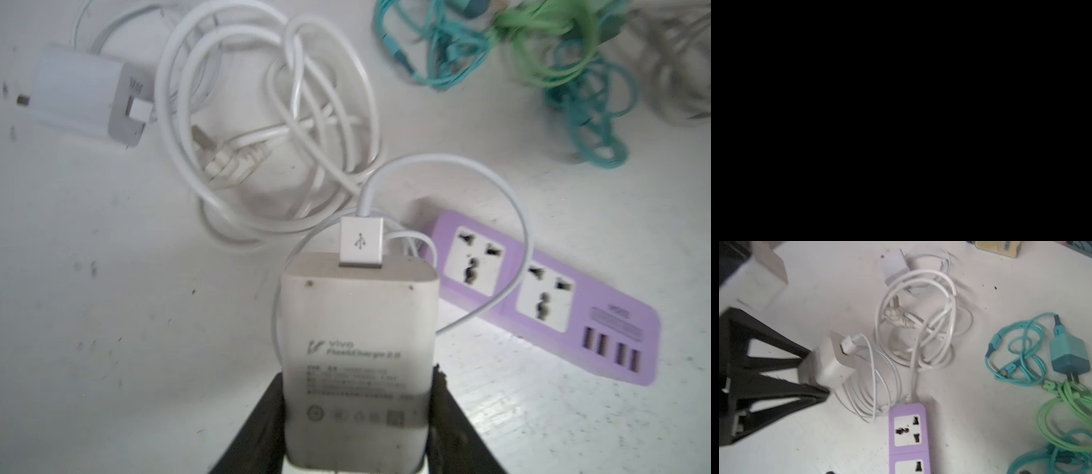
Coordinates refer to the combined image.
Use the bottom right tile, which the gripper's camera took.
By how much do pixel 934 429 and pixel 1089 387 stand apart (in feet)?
0.725

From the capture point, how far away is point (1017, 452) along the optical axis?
8.62 inches

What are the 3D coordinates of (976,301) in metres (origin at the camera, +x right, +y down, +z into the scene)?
(0.127, -0.092, 0.331)

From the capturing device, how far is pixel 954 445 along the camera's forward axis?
0.239 m

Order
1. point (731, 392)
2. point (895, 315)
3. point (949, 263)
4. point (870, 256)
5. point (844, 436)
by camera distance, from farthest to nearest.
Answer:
1. point (870, 256)
2. point (949, 263)
3. point (895, 315)
4. point (844, 436)
5. point (731, 392)

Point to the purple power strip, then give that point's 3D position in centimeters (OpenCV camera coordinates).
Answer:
(910, 453), at (0.7, 10.7, 22.0)

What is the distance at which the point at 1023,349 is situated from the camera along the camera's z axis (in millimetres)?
272

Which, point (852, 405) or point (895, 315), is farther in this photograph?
point (895, 315)

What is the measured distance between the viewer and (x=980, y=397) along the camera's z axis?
0.258m

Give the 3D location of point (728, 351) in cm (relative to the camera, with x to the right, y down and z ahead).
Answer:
(-12.4, -0.3, 15.2)

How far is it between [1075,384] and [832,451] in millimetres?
339

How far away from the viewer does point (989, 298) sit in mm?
327

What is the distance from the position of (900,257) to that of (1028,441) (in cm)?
34.5

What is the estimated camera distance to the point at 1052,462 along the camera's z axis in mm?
188

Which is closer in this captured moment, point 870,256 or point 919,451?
point 919,451

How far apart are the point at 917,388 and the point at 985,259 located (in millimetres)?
274

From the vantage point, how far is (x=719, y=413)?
14.4 cm

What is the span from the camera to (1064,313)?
11.24 inches
